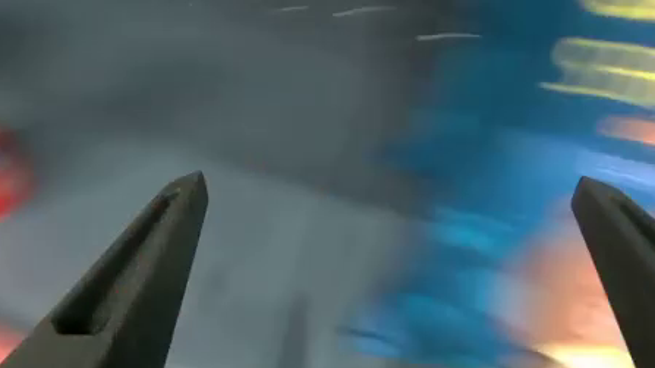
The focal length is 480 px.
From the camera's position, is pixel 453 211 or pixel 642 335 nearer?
pixel 642 335

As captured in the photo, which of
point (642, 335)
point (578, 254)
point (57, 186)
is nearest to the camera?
point (642, 335)

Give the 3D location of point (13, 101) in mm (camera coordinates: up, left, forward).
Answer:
(56, 216, 348)

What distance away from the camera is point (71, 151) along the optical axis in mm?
322

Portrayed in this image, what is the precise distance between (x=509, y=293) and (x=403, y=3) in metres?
0.27

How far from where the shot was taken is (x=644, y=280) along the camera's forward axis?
8.6 cm

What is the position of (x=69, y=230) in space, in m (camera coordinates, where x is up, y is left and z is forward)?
(-0.027, 0.147, 0.283)

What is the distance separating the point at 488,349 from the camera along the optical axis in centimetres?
20.5

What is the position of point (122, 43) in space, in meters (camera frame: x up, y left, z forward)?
(0.110, 0.159, 0.390)

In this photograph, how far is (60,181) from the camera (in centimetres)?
30.5

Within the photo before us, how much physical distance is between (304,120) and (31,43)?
8.65 inches

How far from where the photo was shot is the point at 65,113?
343 mm

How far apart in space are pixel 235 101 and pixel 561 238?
25.8 centimetres

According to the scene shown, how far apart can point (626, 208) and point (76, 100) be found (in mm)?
355

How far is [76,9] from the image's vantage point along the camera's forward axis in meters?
0.41

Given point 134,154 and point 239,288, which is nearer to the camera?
point 239,288

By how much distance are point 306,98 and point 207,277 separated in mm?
165

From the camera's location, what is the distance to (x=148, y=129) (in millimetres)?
340

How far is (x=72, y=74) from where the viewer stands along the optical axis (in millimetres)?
368

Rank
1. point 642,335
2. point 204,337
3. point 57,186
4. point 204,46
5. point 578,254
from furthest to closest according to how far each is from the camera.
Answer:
point 204,46 → point 57,186 → point 204,337 → point 578,254 → point 642,335

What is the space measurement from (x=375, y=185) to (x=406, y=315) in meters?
0.12

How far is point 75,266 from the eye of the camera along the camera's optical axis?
267mm

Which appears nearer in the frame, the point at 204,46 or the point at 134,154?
the point at 134,154
